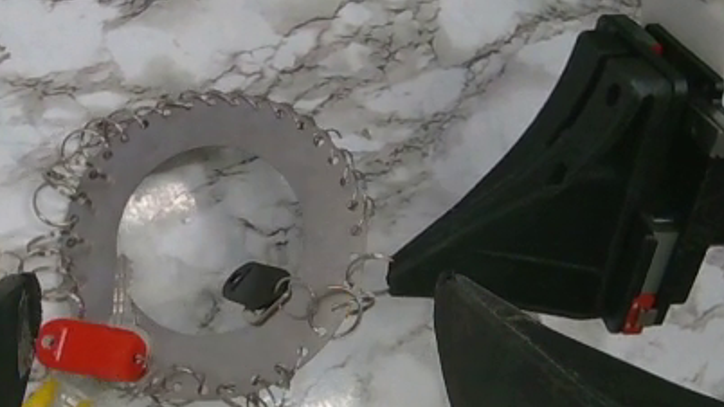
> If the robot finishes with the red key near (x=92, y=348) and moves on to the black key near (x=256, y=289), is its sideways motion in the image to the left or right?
right
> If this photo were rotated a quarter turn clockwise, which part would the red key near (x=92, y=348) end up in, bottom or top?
top
